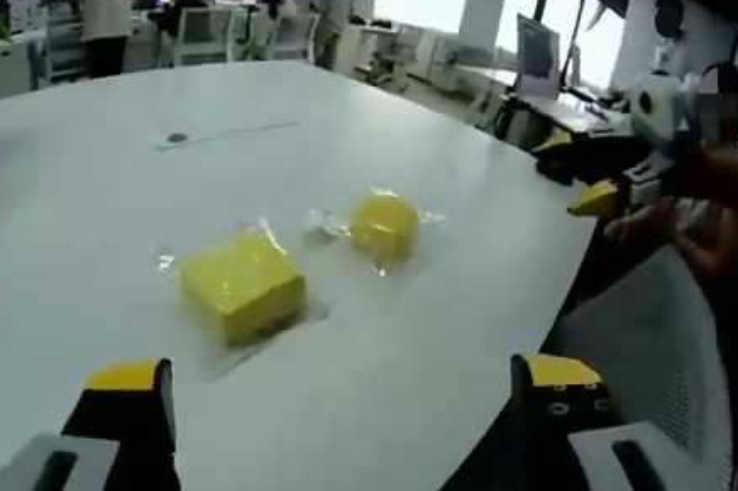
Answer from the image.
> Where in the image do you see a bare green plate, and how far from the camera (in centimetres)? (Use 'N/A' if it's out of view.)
N/A
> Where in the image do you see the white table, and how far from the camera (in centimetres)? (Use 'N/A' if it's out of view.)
(49, 297), 24.2 cm
